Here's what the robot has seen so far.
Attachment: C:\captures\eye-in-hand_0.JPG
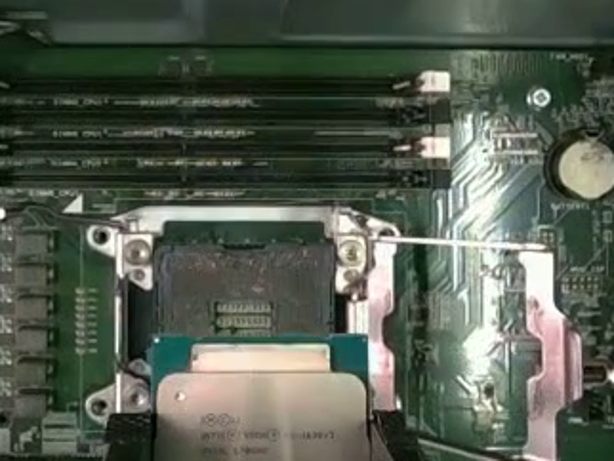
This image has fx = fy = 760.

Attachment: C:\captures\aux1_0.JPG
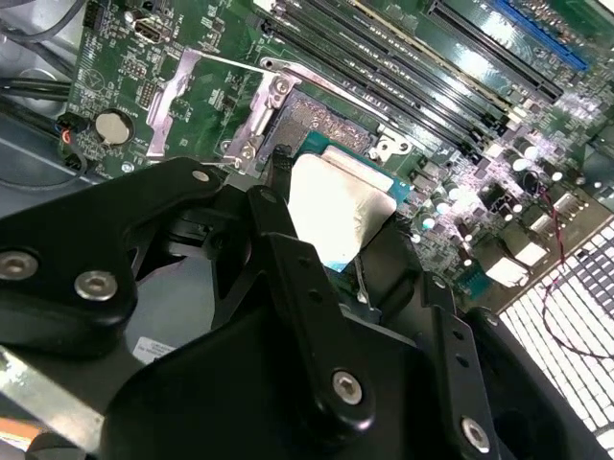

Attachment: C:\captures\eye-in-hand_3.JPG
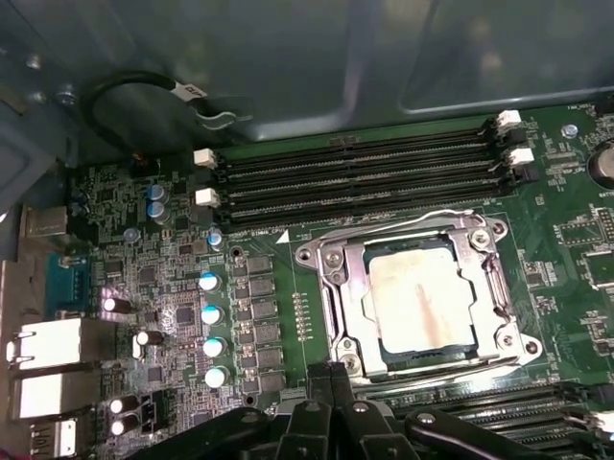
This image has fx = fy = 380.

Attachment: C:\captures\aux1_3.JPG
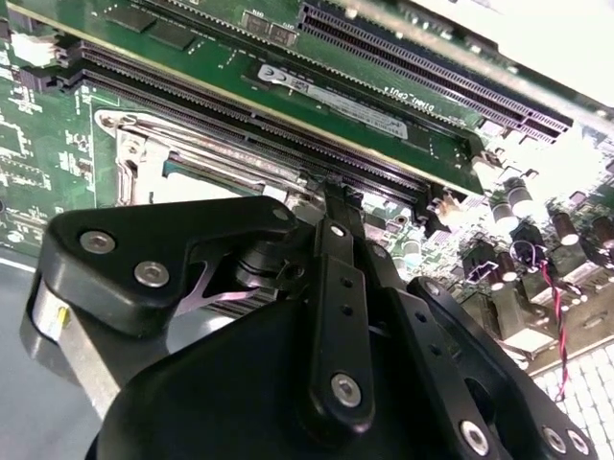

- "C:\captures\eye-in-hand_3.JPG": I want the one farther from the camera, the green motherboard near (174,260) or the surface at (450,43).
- the green motherboard near (174,260)
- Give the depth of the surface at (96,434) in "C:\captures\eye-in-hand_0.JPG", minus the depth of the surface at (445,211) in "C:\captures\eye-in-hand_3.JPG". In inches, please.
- 2.6 inches
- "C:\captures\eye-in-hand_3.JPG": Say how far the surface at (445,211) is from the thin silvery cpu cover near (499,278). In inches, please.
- 1.5 inches
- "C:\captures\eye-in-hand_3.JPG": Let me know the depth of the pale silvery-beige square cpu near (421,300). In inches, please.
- 6.6 inches
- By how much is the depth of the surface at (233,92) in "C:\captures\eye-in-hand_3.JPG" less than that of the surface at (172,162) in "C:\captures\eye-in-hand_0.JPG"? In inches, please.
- 3.2 inches
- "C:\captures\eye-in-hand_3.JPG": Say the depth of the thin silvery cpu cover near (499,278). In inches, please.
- 6.7 inches
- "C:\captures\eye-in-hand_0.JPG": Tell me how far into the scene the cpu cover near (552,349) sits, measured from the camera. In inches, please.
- 8.3 inches
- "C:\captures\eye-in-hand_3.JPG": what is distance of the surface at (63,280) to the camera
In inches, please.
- 6.7 inches
